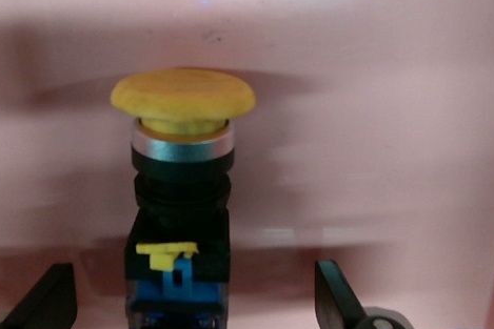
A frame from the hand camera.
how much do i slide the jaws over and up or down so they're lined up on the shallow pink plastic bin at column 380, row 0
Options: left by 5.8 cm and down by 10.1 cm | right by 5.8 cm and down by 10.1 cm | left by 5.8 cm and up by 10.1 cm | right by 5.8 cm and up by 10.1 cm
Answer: right by 5.8 cm and up by 10.1 cm
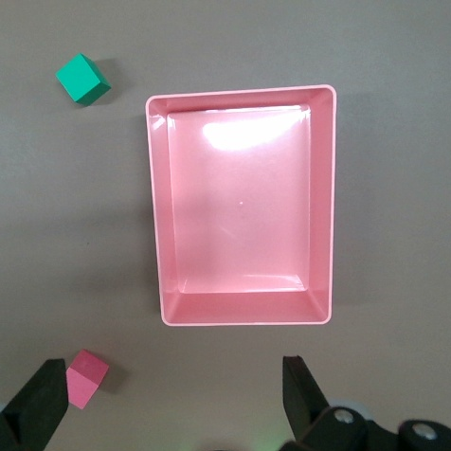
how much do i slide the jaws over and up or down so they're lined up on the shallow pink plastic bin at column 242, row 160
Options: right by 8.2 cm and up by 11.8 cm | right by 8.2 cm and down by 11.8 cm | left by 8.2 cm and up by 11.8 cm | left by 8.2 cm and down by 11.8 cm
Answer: right by 8.2 cm and up by 11.8 cm
